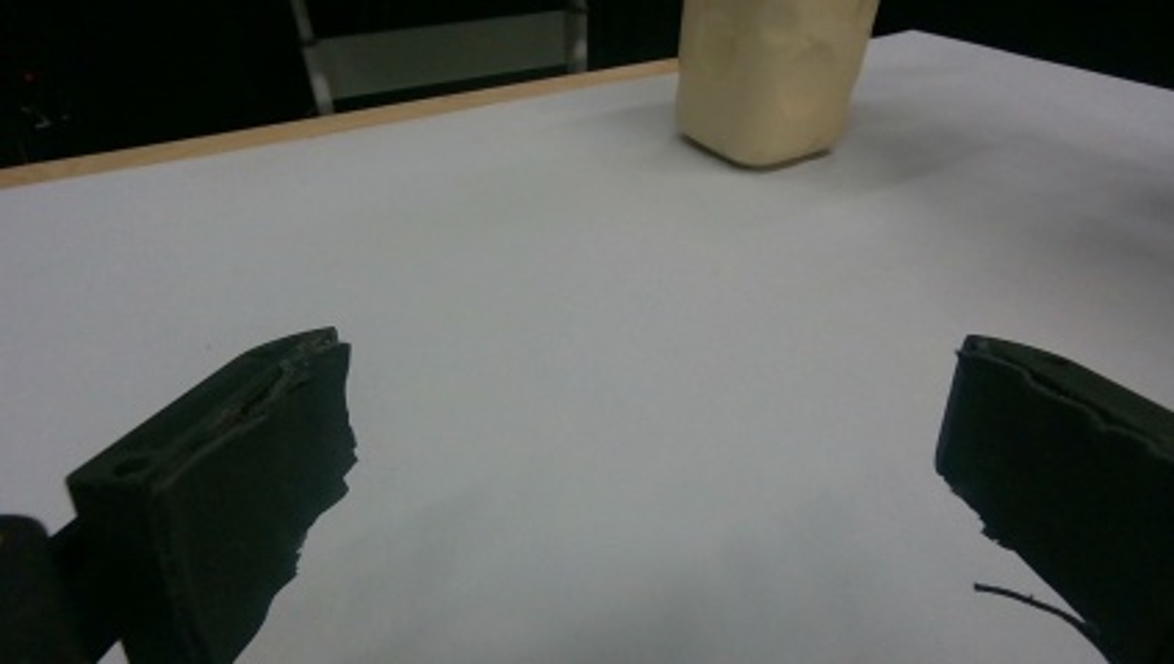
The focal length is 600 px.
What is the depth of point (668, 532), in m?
0.165
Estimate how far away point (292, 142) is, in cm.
38.1
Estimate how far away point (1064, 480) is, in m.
0.069
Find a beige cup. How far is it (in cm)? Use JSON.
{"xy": [771, 51], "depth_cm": 30.1}
